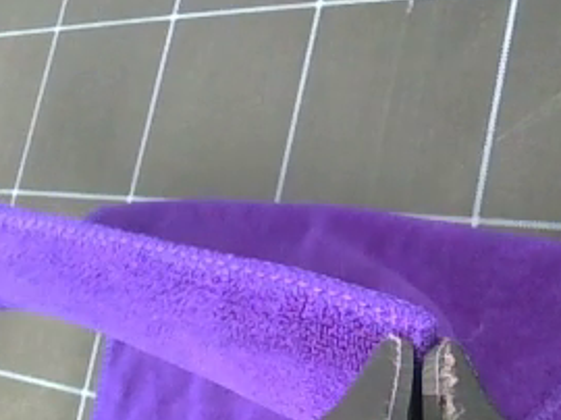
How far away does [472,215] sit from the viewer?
34.0cm

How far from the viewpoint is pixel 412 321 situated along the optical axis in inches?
5.95

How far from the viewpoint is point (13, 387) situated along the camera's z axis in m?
0.49

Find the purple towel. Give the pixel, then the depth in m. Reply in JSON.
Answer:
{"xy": [555, 312], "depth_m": 0.314}

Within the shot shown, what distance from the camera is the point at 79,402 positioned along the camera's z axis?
45.7cm

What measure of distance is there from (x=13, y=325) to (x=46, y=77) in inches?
6.20

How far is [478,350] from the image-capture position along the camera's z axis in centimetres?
33.6

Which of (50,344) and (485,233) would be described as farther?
(50,344)

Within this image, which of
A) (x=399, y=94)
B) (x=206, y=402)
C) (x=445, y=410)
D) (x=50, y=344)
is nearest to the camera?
(x=445, y=410)

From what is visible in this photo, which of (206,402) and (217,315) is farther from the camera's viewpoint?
(206,402)

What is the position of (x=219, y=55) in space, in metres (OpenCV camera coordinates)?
(-0.031, -0.083, 0.463)

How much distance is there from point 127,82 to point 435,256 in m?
0.23

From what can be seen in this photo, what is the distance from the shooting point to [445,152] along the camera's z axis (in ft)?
1.17

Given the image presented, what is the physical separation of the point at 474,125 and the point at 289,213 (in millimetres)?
103

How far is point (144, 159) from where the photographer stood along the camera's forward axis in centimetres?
47.7

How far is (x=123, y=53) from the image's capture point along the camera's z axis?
514mm

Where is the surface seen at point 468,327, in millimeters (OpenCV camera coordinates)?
(81, 51, 343)

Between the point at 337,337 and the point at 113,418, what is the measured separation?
0.994ft
